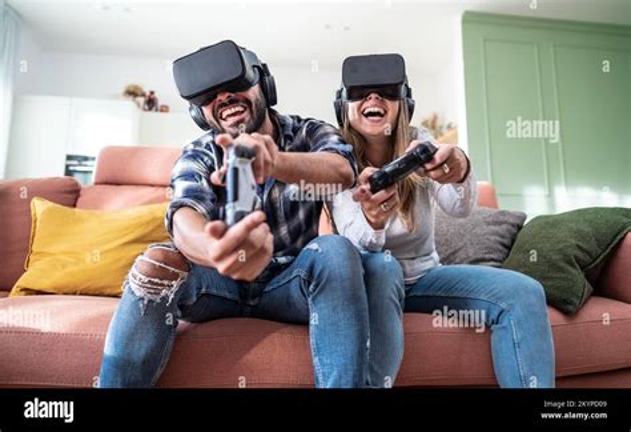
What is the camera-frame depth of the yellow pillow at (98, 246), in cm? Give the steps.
Edge pixels: (30, 234), (168, 240)
Actual size parallel to the image plane ≈ 34.4 cm
Apparent size = √((168 - 30)² + (240 - 234)²) = 138 px
Focal length ≈ 440 px
Depth = focal length · actual size / apparent size = 440 · 34.4 / 138 = 109.7 cm
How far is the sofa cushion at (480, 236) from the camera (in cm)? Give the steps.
Edge pixels: (435, 217), (525, 221)
Actual size parallel to the image plane ≈ 22.9 cm
Apparent size = √((525 - 435)² + (221 - 217)²) = 90 px
Depth = focal length · actual size / apparent size = 440 · 22.9 / 90 = 112.0 cm
